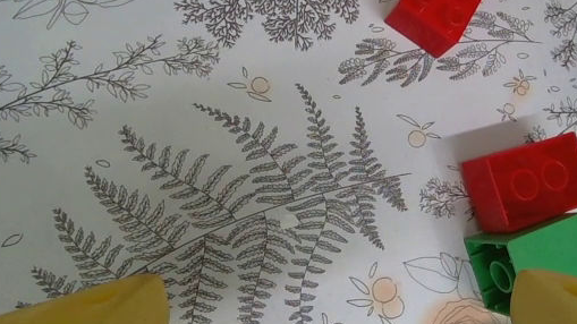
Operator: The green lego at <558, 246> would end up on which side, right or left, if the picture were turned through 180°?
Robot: Left
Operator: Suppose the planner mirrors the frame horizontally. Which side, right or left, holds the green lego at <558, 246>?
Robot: Left
